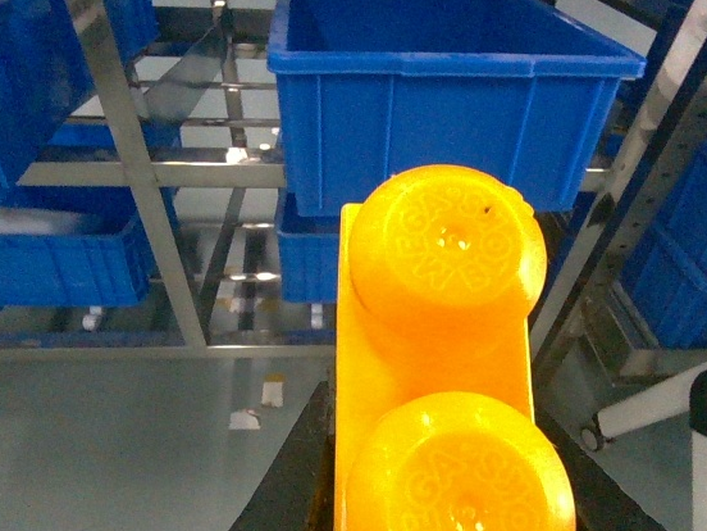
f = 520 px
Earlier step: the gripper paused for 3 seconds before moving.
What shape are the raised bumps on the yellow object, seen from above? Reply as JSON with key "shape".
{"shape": "round"}
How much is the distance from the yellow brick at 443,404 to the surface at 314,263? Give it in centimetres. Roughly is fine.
About 97 centimetres
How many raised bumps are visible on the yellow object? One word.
Two
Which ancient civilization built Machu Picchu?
The Inca
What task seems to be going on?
Handling a toy building brick
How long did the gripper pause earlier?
The gripper paused for 3 seconds.
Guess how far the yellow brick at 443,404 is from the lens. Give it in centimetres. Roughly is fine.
About 6 centimetres
